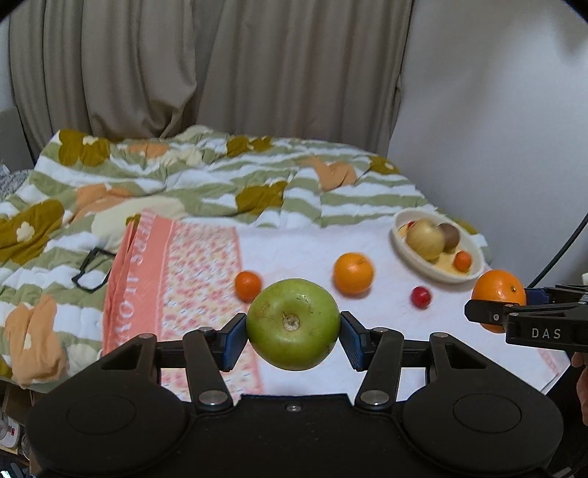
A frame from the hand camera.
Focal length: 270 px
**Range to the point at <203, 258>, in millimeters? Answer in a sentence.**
The point at <203, 258> has a depth from the camera of 386 millimeters.

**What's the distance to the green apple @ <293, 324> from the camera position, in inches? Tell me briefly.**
The green apple @ <293, 324> is at a depth of 5.1 inches.

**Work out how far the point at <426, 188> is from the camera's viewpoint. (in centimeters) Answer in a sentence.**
The point at <426, 188> has a depth from the camera of 122.3 centimeters.

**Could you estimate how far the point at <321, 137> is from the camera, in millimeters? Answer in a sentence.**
The estimated depth of the point at <321, 137> from the camera is 1508 millimeters.

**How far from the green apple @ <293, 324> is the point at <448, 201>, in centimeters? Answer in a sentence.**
The vector from the point at <448, 201> to the green apple @ <293, 324> has a length of 122.0 centimeters.

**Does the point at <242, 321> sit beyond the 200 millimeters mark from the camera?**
no

